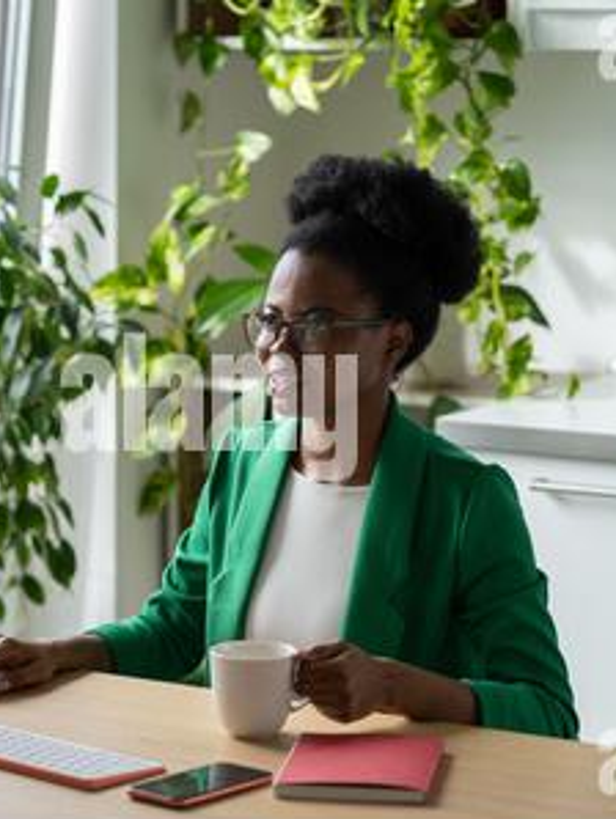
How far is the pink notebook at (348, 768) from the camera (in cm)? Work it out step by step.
Opposite edges: (281, 765), (443, 769)
Physical size across the line of sight ~ 15.9 cm
Size in pixels = sqrt((443 - 281)**2 + (769 - 765)**2) = 162 px
Focal length ~ 2120 px
Distance = focal length * physical size / size in pixels = 2120 * 15.9 / 162 = 208.1 cm
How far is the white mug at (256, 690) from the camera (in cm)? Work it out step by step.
Opposite edges: (256, 640), (256, 740)
Physical size across the line of sight ~ 10.6 cm
Size in pixels = 740 - 640 = 100 px
Distance = focal length * physical size / size in pixels = 2120 * 10.6 / 100 = 224.7 cm
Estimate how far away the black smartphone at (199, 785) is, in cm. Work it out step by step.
Opposite edges: (137, 801), (262, 768)
Physical size across the line of sight ~ 12.6 cm
Size in pixels = sqrt((262 - 137)**2 + (801 - 768)**2) = 129 px
Distance = focal length * physical size / size in pixels = 2120 * 12.6 / 129 = 207.1 cm
